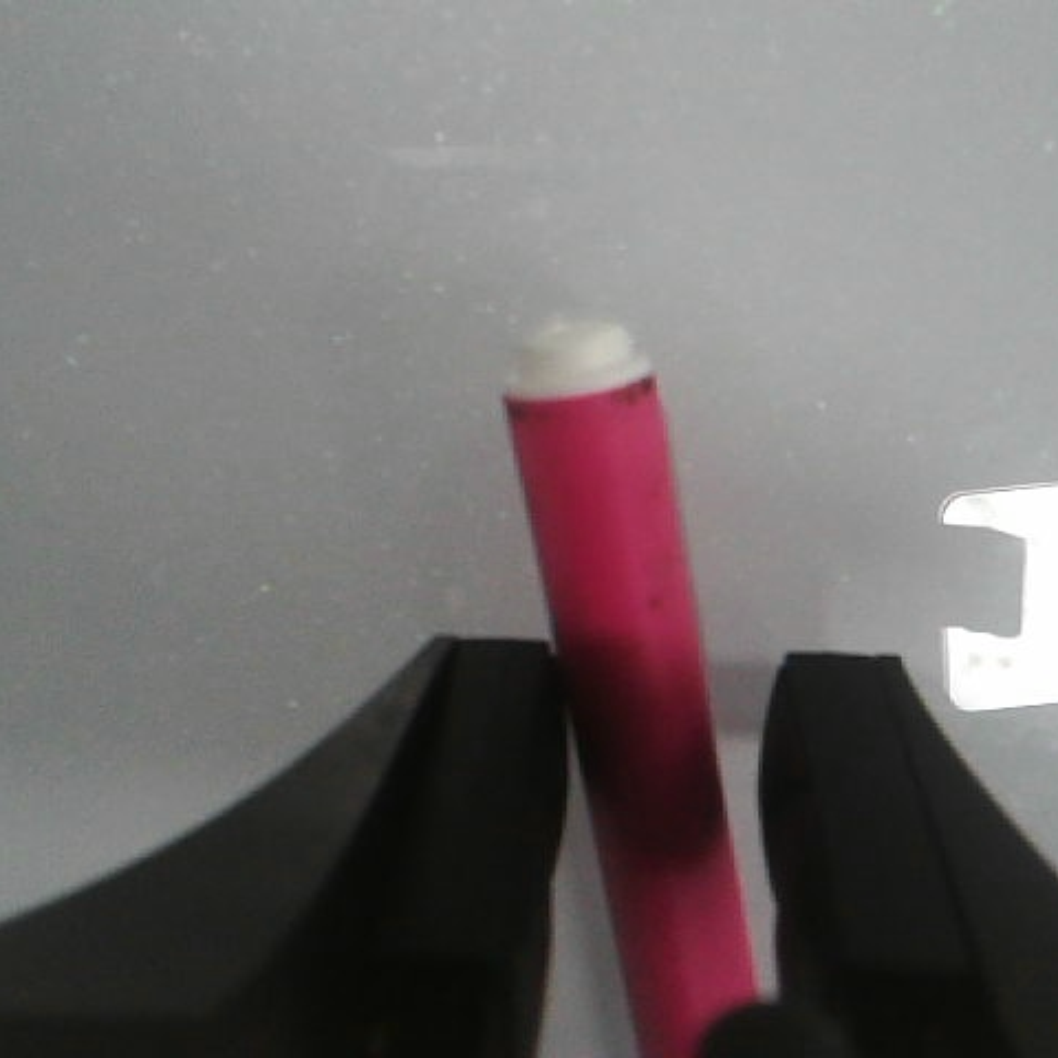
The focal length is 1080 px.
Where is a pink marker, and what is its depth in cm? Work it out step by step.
Position in the image: (583, 395)
Endpoints: (572, 700), (704, 673)
Size in the image = √((704 − 572)² + (700 − 673)²) = 135 px
True size ≈ 1.3 cm
Distance = focal length × true size ÷ size in the image = 1080 × 1.3 ÷ 135 = 10.4 cm
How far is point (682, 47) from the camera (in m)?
0.105
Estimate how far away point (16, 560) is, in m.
0.112
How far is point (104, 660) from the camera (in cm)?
11.5
